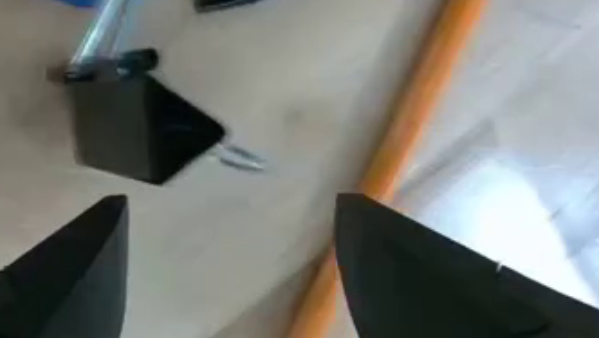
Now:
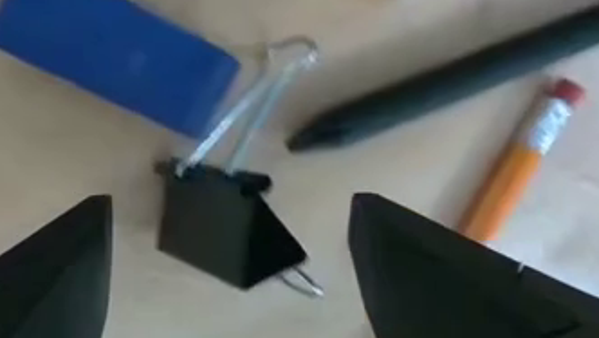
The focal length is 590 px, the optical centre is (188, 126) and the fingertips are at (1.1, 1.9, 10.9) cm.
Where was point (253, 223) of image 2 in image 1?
[149, 105]
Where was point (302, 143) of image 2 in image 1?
[210, 1]
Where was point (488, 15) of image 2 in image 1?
out of view
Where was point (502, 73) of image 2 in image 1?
out of view
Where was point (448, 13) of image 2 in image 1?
out of view
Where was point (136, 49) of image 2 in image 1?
out of view
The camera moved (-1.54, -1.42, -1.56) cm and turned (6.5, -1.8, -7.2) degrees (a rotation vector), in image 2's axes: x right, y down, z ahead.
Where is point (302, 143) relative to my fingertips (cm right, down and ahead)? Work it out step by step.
In image 1: (210, 1)
Lens distortion: small
Without the rotation = (210, 1) rotated by (-6.5, 1.8, 7.2) degrees = (239, 74)
Disparity in y = 74 - 143 = -69 px
Pixels from centre = 74 - 126 = -52 px
Depth = (focal length * move down - pixels from centre * move ahead) / disparity = (590 * (-1.42) - (-52) * (-1.56)) / (-69) = (-837.8 - 81.12) / (-69) = -918.92 / (-69) = 13.3 cm
Right of the camera = (x - centre x) * depth / focal length = (302 - 188) * 13.3 / 590 = 2.6 cm
Down from the camera = (y - centre y) * depth / focal length = (143 - 126) * 13.3 / 590 = 0.4 cm
From the fingertips = (right, down, depth) - fingertips = (2.6, 0.4, 13.3) - (1.1, 1.9, 10.9) = (1.5, -1.5, 2.4) cm
Between the fingers? no
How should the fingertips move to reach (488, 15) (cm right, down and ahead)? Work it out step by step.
In image 1: out of view, so can't triangulate
Depth ~ 14.4 cm
Right of the camera = (x - centre x) * depth / focal length = (488 - 188) * 14.4 / 590 = 7.3 cm
Down from the camera = (y - centre y) * depth / focal length = (15 - 126) * 14.4 / 590 = -2.7 cm
From the fingertips = (right, down, depth) - fingertips = (7.3, -2.7, 14.4) - (1.1, 1.9, 10.9) = (6.2, -4.6, 3.5) cm
Between the fingers? no
